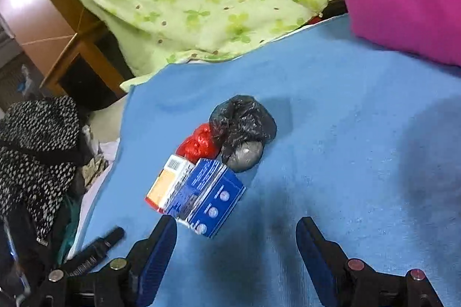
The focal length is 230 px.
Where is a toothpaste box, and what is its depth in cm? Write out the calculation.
Pixel: (212, 190)
Edges: (187, 225), (227, 167)
Size in the image = sqrt((227 - 187)^2 + (225 - 167)^2) = 70 px
True size: about 8.3 cm
Depth = focal length * true size / size in the image = 230 * 8.3 / 70 = 27.3 cm
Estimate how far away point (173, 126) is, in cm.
53.5
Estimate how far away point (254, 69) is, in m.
0.50
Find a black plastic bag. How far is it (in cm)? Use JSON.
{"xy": [241, 119], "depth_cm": 29.5}
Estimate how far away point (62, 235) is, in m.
0.45
